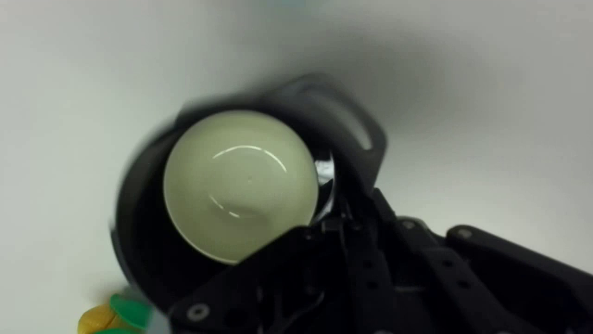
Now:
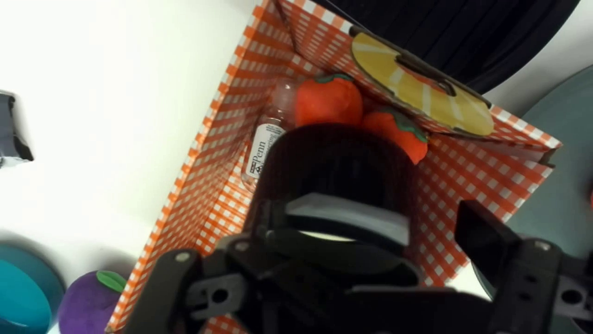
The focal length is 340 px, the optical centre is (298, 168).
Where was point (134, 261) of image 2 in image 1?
out of view
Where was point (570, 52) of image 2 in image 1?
out of view
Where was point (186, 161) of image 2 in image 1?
out of view
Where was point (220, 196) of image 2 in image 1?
out of view
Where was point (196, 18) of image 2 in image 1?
out of view
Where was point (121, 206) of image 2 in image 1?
out of view
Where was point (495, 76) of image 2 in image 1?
out of view
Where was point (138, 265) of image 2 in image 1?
out of view
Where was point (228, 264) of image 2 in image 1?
on the gripper
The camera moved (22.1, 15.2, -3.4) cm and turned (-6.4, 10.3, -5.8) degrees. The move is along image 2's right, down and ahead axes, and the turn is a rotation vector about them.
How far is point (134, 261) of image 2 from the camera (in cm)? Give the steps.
In image 1: out of view, so can't triangulate
Depth by eye ~ 34.0 cm
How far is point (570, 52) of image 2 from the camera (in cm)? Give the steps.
In image 1: out of view, so can't triangulate
Depth by eye ~ 25.1 cm
